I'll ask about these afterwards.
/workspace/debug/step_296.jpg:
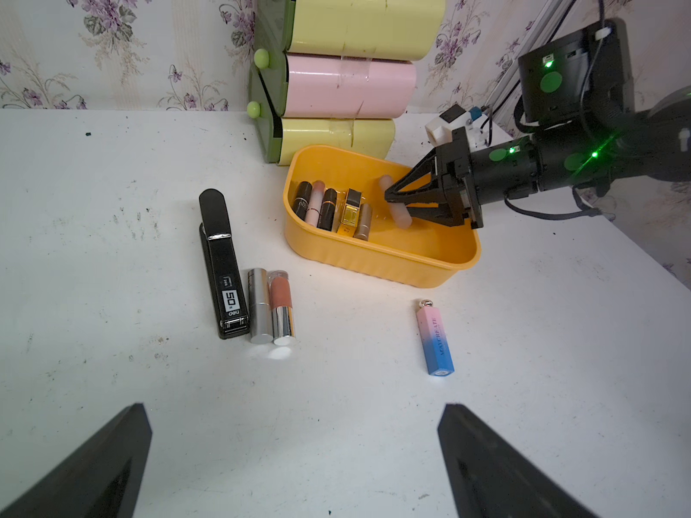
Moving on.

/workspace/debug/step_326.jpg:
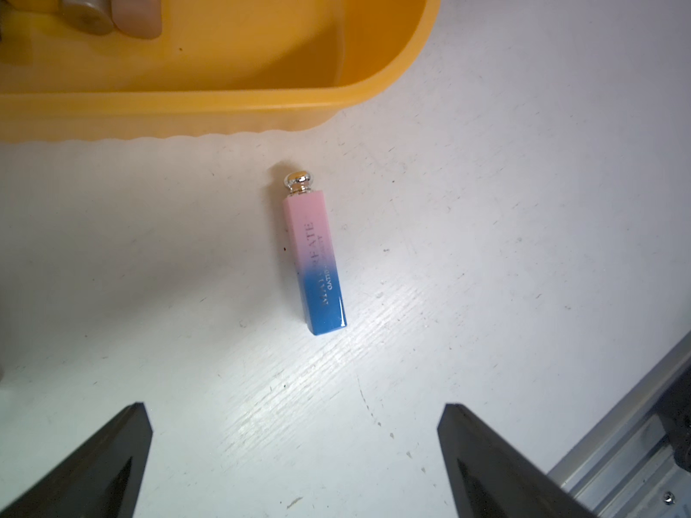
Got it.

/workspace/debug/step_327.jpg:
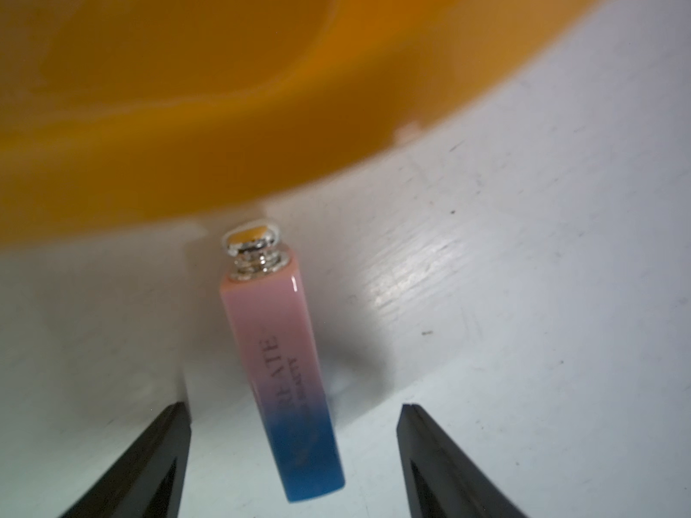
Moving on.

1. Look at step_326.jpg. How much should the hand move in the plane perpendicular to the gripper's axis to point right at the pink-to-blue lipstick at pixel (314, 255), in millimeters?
Needs 5mm right and 21mm up to point at the pink-to-blue lipstick at pixel (314, 255).
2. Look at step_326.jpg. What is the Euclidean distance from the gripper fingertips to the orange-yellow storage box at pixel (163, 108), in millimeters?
The orange-yellow storage box at pixel (163, 108) is 103mm away.
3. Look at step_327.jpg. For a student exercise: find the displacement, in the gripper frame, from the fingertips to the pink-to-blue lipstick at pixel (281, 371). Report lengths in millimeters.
Head 6mm left, 27mm up and 6mm back.
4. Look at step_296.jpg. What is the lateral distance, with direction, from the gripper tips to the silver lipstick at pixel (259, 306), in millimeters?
About 45mm left, I think.
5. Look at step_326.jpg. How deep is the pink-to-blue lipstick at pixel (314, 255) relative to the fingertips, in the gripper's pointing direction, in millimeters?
71mm or so.
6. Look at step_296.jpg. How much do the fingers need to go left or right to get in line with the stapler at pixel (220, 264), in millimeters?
It's 82mm left.
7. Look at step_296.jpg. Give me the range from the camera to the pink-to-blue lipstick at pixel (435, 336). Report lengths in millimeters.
Estimated at 319mm.
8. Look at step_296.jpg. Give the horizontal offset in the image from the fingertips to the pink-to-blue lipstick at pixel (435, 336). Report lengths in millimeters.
It's 144mm right.
